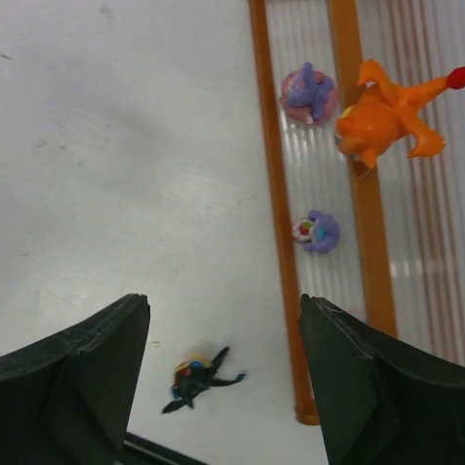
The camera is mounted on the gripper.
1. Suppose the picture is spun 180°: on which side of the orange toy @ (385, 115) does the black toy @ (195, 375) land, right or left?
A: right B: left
A
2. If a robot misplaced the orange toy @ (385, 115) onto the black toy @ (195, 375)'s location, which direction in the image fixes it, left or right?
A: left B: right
B
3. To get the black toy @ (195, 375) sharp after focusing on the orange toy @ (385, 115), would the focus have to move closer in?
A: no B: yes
A
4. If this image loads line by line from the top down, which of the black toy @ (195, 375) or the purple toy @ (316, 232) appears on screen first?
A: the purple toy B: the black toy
A
